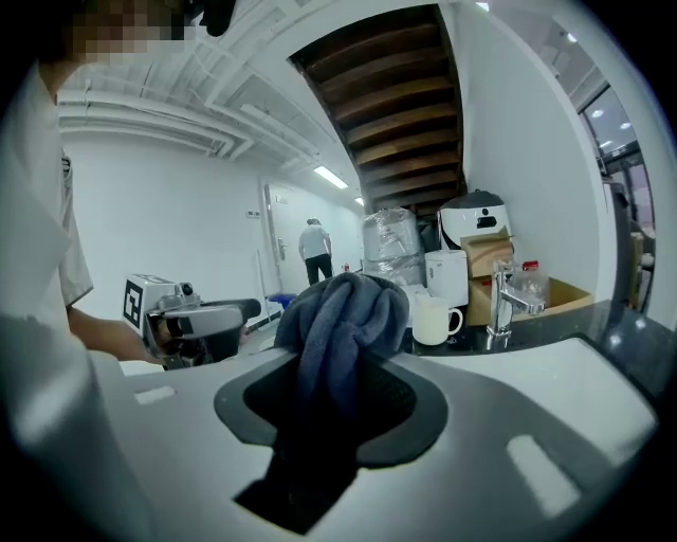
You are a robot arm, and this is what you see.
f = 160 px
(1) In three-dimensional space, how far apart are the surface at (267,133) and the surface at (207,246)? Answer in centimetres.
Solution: 144 centimetres
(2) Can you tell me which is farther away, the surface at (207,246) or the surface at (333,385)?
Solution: The surface at (207,246)
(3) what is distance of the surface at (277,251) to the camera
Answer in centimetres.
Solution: 229 centimetres
